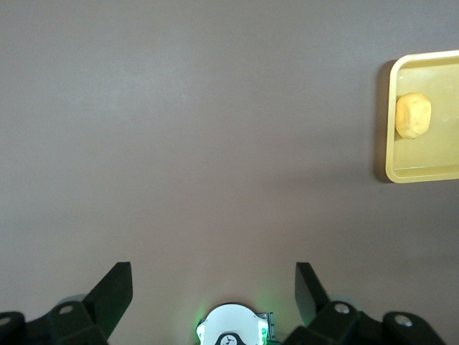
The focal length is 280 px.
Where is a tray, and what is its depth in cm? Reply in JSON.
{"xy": [427, 157], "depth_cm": 61.3}
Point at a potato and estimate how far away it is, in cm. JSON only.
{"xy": [413, 109], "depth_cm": 54.9}
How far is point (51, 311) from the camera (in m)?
0.105
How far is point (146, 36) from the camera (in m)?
0.570
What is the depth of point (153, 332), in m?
0.743
